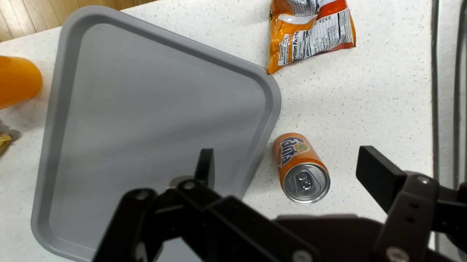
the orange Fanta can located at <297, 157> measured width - 0.050 m
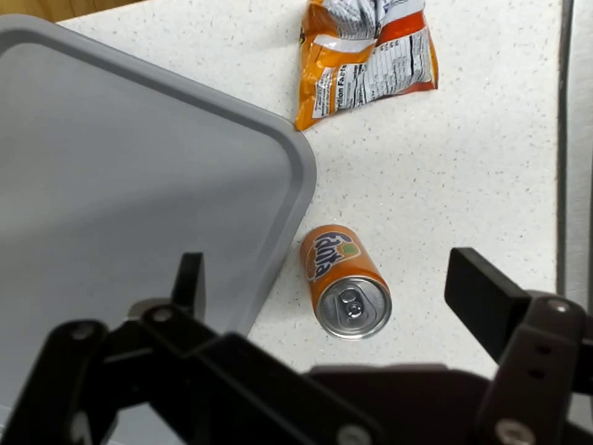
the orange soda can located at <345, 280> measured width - 0.051 m
